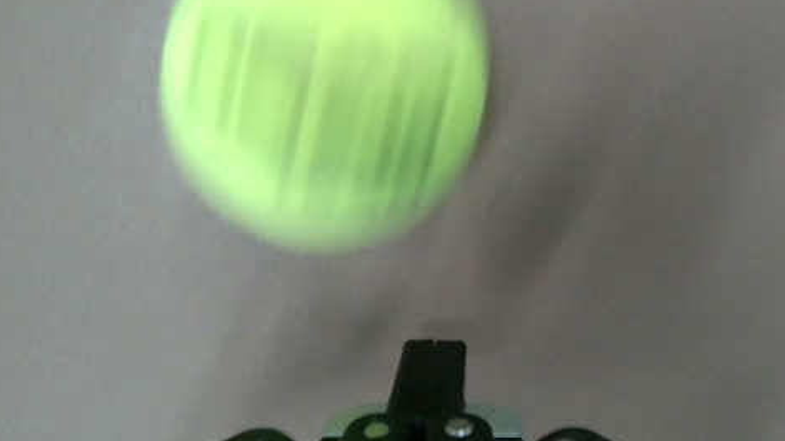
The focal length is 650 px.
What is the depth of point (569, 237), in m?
0.175
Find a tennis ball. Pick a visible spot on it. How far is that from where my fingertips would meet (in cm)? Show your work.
Where the fingertips would meet: pixel (432, 377), depth: about 16.4 cm
Tennis ball: pixel (325, 59), depth: about 15.4 cm
Ahead = object depth - fingertip depth = 15.4 - 16.4 = -1.0 cm
Right of the fingertips: about -2.5 cm
Down from the fingertips: about -8.0 cm
Total distance = sqrt(ahead^2 + right^2 + down^2) = sqrt((-1.0)^2 + (-2.5)^2 + (-8.0)^2) = 8.4 cm
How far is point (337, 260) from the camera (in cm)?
17.0
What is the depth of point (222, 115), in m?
0.154
